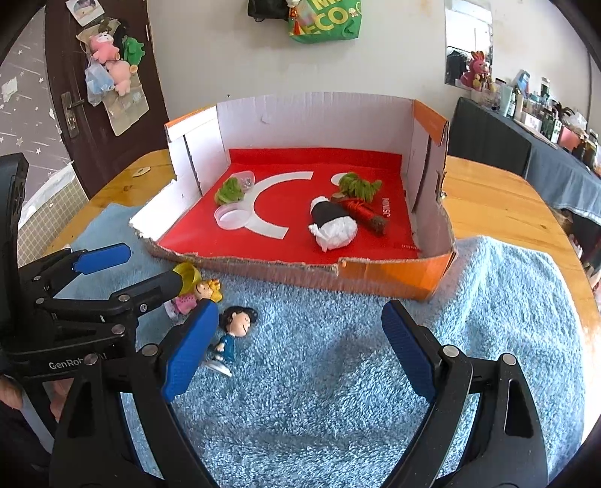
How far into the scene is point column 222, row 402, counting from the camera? It's roughly 116 millimetres from the lens.
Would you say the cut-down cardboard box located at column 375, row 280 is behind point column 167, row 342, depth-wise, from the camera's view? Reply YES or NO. YES
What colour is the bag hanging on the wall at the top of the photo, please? The bag is mainly green.
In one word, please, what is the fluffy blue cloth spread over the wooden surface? Towel
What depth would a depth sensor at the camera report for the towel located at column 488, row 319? I'd estimate 129 millimetres.
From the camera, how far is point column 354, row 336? Close to 145 millimetres.
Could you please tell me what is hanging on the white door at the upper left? The door is actually dark brown, and soft toys are among the things hanging on it.
